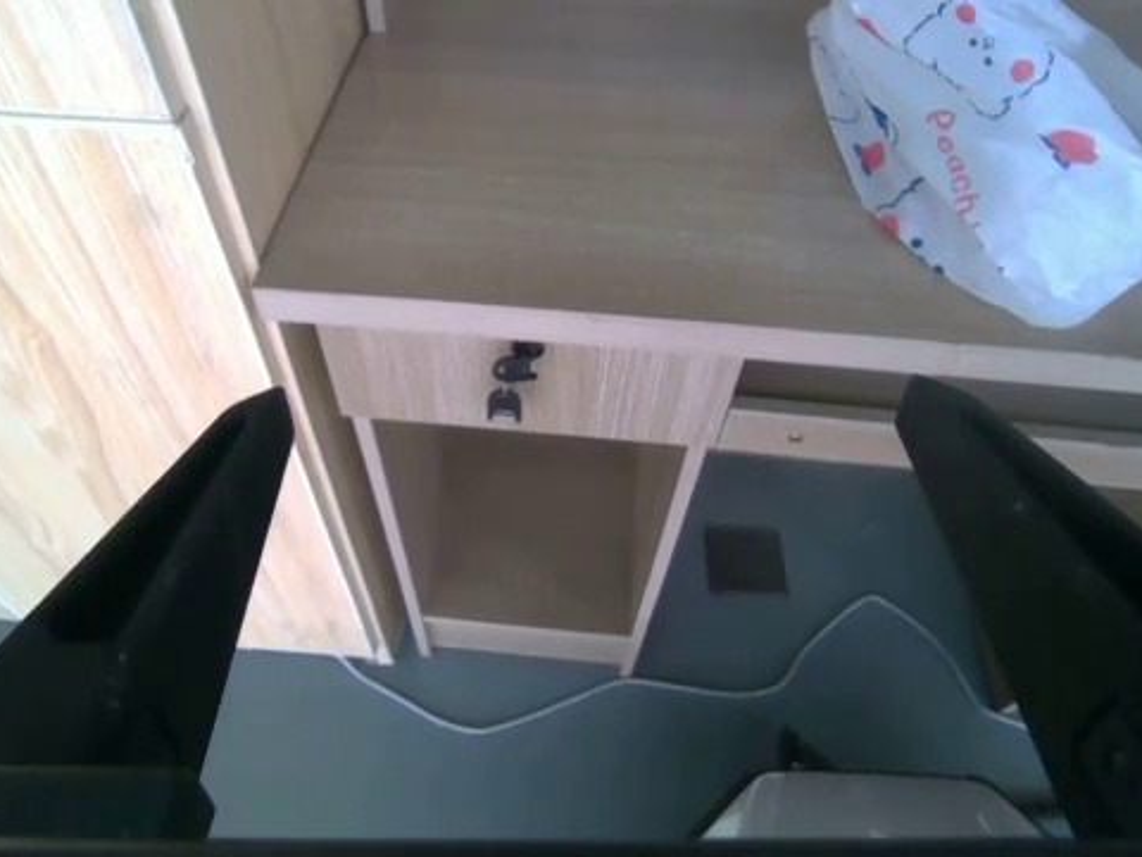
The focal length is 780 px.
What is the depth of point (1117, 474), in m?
0.579
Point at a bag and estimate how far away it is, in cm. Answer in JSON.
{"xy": [1045, 155], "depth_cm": 43.3}
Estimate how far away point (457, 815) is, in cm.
98.6
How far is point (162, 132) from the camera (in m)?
0.404
